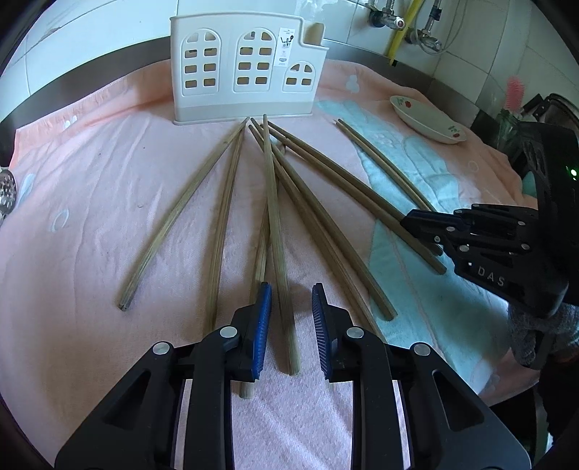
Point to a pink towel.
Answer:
(83, 203)

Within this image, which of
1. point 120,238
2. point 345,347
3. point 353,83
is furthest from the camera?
point 353,83

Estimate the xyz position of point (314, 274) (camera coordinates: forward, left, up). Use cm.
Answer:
(13.9, -1.4, -2.6)

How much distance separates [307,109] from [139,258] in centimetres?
27.4

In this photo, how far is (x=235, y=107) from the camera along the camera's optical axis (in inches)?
9.28

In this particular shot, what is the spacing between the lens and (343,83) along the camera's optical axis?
37.3cm

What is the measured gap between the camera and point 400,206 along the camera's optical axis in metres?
0.196

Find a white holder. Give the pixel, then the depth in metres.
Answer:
[246,69], 0.199 metres

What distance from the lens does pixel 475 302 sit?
144mm

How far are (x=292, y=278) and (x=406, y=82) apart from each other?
0.578m

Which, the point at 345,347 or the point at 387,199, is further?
the point at 387,199

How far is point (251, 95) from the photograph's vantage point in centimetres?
22.9

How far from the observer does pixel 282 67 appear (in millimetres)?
211

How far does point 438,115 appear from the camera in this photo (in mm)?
390

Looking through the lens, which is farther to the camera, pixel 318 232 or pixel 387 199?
pixel 387 199

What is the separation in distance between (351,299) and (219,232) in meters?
0.097

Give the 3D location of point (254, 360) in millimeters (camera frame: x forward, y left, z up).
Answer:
(63, 12, -41)

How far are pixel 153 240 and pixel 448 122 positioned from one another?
0.583m

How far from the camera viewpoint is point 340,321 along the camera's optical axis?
0.082m
